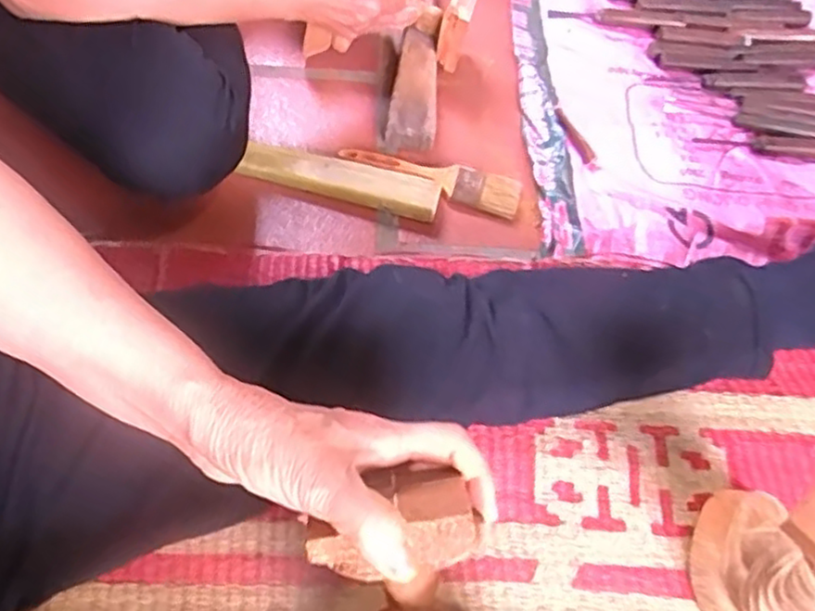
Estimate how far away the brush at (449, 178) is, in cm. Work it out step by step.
Edges: (341, 150), (519, 207)
Physical span across the view ≈ 18.6 cm
Apparent span = √((519 - 341)² + (207 - 150)²) = 187 px
Focal length ≈ 700 px
Depth = focal length × physical span / apparent span = 700 × 18.6 / 187 = 69.6 cm
